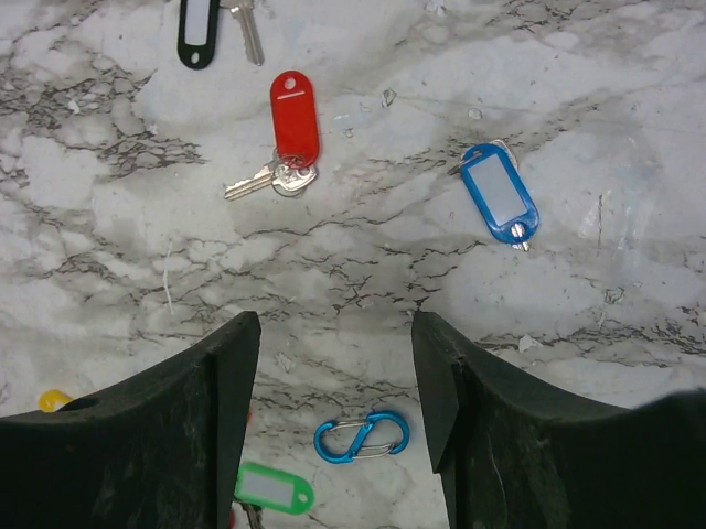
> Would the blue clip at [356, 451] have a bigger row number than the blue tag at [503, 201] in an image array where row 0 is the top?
Yes
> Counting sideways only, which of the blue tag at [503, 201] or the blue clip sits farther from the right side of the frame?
The blue clip
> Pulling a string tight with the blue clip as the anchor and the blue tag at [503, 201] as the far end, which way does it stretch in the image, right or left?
Right
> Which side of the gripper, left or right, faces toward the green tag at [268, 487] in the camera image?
Left
